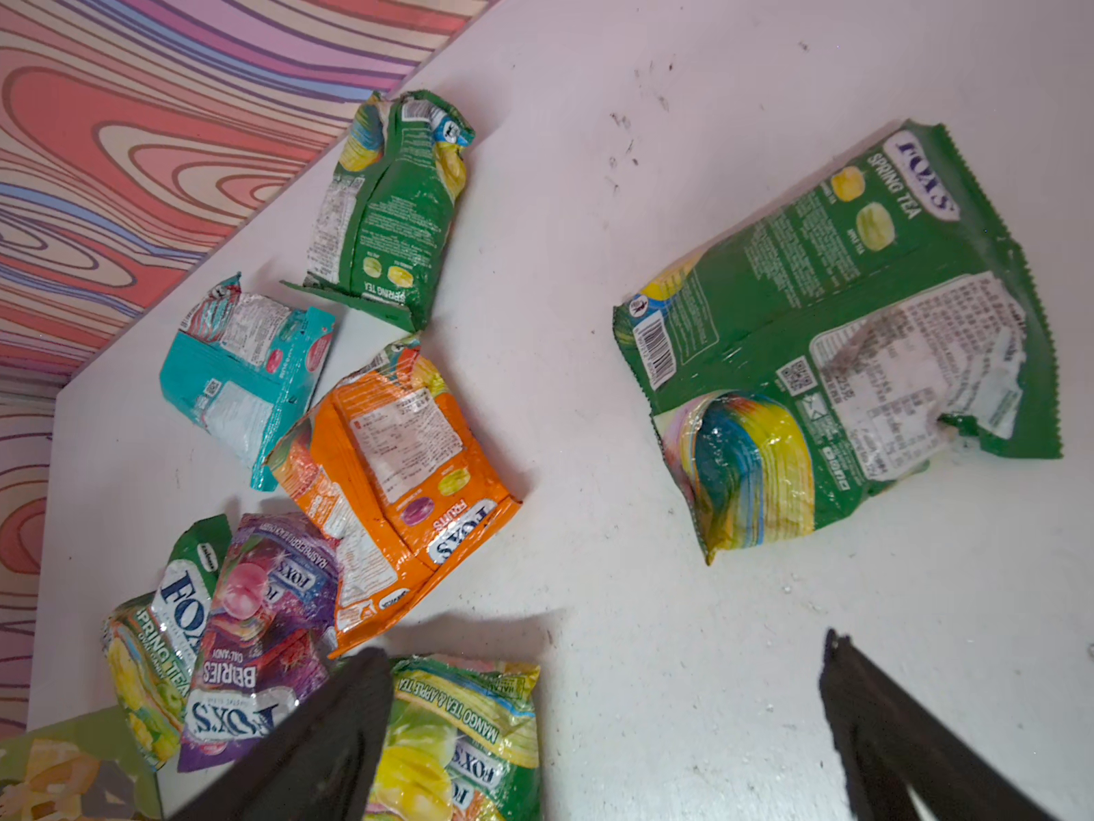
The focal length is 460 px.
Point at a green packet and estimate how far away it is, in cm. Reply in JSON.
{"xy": [846, 337], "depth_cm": 17.4}
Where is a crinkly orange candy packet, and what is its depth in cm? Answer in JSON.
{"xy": [381, 466], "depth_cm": 26.3}
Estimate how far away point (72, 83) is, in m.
0.362
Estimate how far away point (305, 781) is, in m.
0.068
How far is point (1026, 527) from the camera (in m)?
0.171
